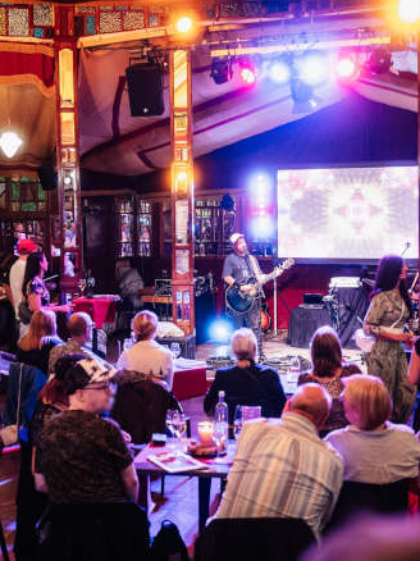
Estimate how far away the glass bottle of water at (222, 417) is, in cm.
421.9
